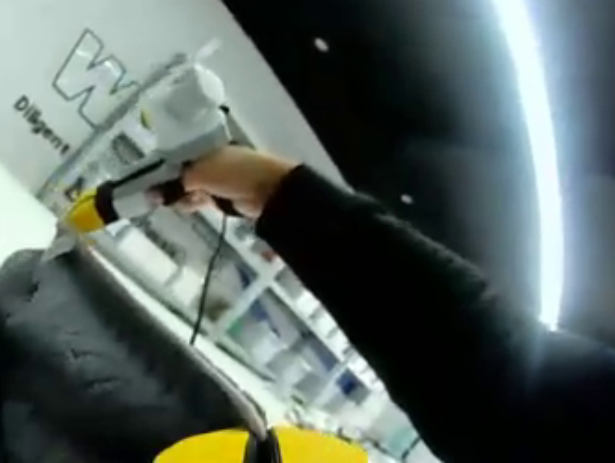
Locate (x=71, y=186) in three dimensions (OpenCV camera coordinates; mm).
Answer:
(-1472, -302, 2155)

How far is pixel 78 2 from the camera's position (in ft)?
6.68

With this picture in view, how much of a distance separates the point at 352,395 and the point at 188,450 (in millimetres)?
5164

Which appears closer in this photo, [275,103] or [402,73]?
[402,73]

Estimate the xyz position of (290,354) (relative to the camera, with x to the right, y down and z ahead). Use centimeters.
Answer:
(-14.4, 116.0, 361.9)

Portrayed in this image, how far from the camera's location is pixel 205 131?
32.8cm

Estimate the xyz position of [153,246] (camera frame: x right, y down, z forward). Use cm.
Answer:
(-106.5, 9.7, 258.5)

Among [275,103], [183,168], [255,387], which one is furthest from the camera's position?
[275,103]

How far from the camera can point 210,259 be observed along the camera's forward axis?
3.34 metres

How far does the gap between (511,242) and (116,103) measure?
3484mm

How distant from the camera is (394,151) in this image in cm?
336.2

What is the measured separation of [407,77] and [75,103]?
2345mm

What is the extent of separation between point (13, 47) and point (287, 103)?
233.3 cm

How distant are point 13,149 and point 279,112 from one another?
223.2cm

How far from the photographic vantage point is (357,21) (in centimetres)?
245.1

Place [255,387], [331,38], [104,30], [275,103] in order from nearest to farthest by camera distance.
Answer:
[255,387] → [104,30] → [331,38] → [275,103]

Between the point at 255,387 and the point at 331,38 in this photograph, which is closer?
the point at 255,387

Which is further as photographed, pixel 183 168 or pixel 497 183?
pixel 497 183

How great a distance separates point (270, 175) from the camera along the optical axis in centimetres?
36.4

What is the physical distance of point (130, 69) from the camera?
2.46m

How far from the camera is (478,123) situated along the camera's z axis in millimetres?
2581

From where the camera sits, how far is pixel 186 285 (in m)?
2.84

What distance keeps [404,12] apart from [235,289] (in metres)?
2.67
